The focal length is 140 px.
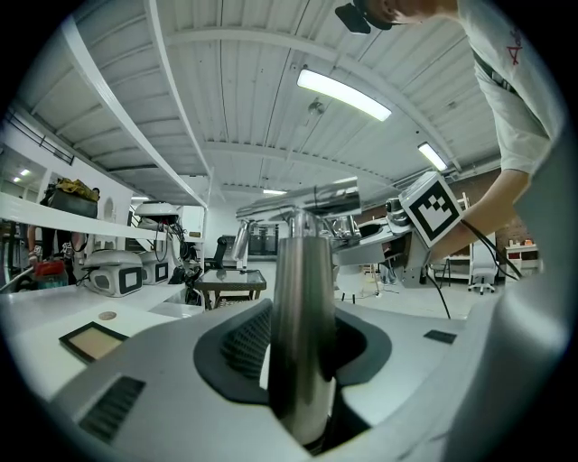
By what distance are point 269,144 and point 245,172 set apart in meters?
1.274

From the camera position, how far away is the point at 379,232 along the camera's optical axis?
0.171 m

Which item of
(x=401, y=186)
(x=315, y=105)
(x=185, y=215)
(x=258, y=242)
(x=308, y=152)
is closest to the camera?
(x=315, y=105)

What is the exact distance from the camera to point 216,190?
3.860 metres

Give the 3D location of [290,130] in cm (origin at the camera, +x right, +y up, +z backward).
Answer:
(4.9, 164.0, -198.1)

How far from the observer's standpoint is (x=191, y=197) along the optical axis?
111.5 centimetres

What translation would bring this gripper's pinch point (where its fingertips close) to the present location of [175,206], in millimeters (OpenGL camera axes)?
(-1382, 329, -1281)

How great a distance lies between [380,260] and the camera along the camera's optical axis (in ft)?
0.521

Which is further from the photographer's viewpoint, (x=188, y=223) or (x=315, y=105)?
(x=188, y=223)

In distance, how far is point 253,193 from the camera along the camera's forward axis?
423.7 centimetres

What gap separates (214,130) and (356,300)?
3.819m

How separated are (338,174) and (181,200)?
3443mm

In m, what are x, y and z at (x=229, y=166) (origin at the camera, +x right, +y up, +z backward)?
(-1.406, 1.523, -3.020)

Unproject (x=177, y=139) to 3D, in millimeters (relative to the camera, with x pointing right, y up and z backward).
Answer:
(-937, 763, -847)

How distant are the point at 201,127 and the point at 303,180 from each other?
2.776 m

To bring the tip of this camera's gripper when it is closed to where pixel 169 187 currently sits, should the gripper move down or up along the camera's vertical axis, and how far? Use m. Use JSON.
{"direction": "up", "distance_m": 0.383}

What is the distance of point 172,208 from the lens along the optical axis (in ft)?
2.796

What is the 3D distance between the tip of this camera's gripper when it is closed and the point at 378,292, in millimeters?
3029

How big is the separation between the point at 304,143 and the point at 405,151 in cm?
212.1

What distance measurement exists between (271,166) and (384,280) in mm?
3941

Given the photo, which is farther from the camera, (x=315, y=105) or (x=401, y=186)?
(x=401, y=186)

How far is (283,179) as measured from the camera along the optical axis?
3734 millimetres

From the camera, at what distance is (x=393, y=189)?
3.552 m

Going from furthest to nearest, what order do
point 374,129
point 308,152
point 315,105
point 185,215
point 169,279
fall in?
point 185,215, point 308,152, point 374,129, point 315,105, point 169,279

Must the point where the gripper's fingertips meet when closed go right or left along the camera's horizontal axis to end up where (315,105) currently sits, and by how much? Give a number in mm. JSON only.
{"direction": "right", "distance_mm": 299}

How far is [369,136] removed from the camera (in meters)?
1.916

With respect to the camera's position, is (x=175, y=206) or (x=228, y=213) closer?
(x=175, y=206)
